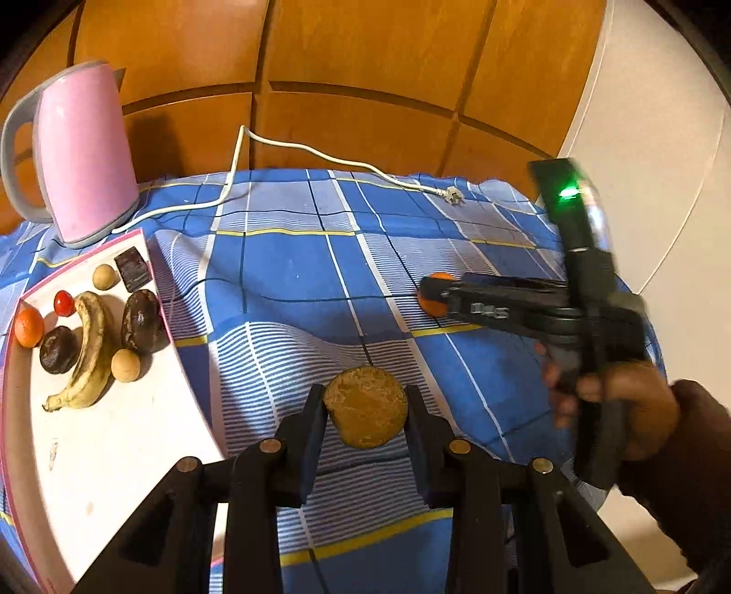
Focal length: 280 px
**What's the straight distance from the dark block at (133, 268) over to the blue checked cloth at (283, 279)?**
approx. 0.146 m

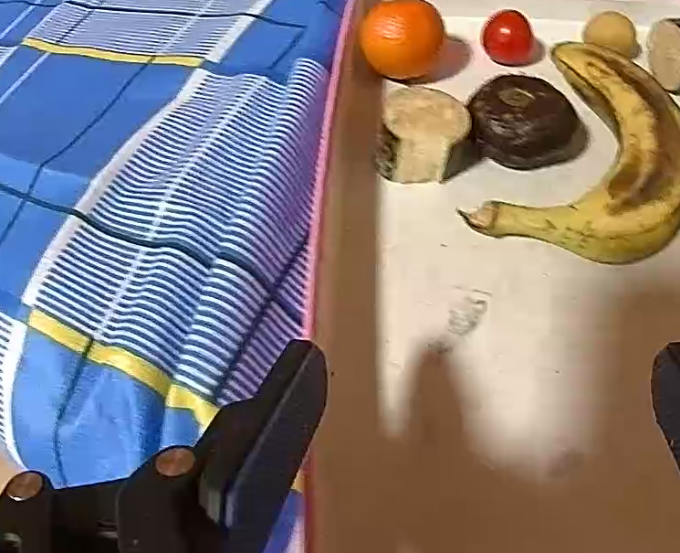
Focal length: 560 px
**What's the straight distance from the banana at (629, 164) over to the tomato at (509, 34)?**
approx. 0.094 m

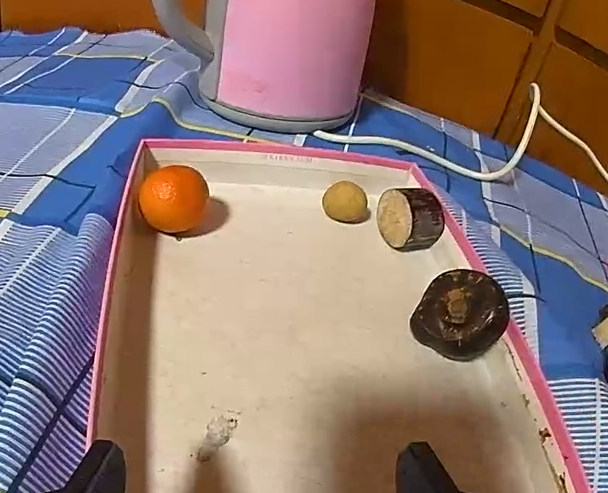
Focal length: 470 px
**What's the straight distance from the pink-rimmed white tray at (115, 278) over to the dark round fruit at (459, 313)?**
approx. 0.159 m

